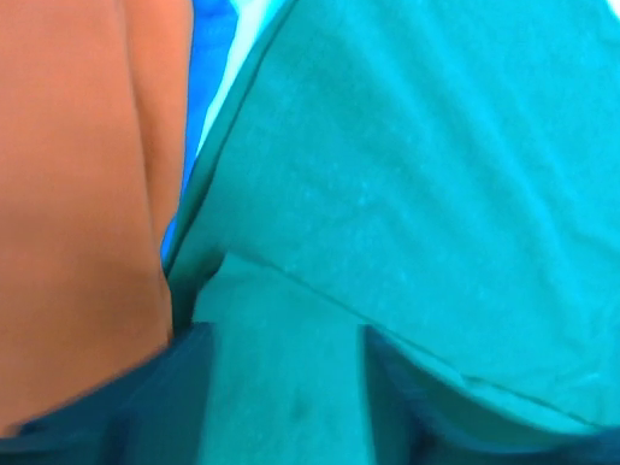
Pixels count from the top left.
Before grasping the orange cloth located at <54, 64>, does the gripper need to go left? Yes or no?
yes
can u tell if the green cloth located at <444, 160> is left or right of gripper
right
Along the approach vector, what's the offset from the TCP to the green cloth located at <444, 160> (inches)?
4.7 in
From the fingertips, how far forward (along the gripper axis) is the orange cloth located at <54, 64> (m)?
0.036 m
